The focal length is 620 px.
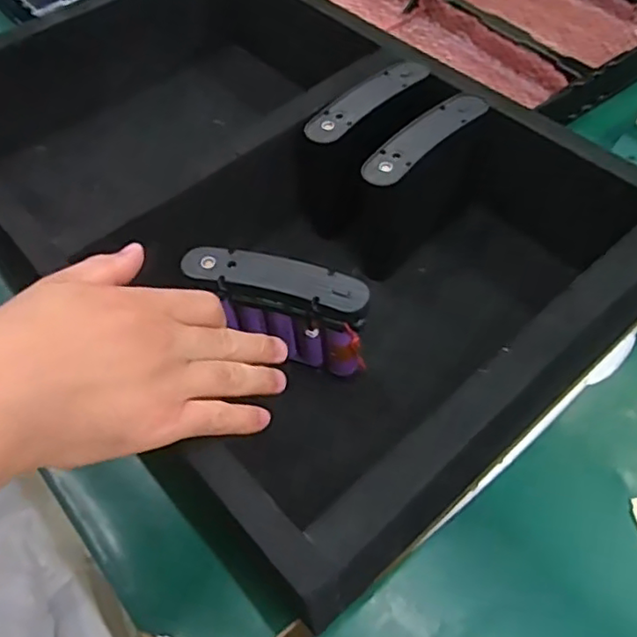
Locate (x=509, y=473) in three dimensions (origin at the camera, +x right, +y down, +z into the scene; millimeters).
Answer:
(131, 106, 428)

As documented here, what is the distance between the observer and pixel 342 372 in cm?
45.6

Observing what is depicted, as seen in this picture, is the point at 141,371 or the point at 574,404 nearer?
the point at 141,371

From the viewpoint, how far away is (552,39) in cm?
72.8

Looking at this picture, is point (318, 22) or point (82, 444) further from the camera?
point (318, 22)

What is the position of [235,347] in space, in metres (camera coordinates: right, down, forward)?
(-0.047, 0.017, 0.354)

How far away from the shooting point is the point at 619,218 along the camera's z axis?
0.449 metres

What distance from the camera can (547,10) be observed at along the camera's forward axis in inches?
30.08

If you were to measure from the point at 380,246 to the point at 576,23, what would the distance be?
0.470m

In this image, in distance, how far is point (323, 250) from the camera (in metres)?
0.533

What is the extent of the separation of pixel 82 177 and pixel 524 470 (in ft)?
1.532

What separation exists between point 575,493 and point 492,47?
1.633 ft

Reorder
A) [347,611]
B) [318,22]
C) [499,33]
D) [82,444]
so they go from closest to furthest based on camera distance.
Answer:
1. [82,444]
2. [347,611]
3. [318,22]
4. [499,33]

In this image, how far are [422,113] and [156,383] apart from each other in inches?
11.85

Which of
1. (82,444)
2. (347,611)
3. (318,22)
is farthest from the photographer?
(318,22)

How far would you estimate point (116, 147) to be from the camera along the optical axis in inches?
24.40

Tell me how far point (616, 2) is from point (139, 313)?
0.712m

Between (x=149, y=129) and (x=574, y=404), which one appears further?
(x=149, y=129)

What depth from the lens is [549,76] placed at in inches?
25.55

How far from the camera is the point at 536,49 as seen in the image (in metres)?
0.667

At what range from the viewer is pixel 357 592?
1.289 ft

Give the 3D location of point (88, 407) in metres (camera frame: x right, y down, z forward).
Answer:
(-0.101, 0.039, 0.274)

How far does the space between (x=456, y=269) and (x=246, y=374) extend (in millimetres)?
248
